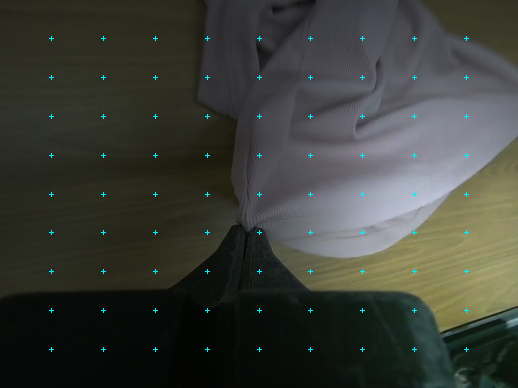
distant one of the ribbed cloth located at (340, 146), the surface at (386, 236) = surface at (386, 236)
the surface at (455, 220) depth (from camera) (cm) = 35.6
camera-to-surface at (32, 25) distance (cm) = 19.6
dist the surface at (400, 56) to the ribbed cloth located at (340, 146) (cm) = 10.9
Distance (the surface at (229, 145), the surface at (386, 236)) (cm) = 17.9
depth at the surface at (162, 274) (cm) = 24.9
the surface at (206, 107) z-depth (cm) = 24.0
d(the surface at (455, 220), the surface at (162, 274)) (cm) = 31.9
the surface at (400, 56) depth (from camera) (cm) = 27.5
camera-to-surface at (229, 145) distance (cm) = 25.1
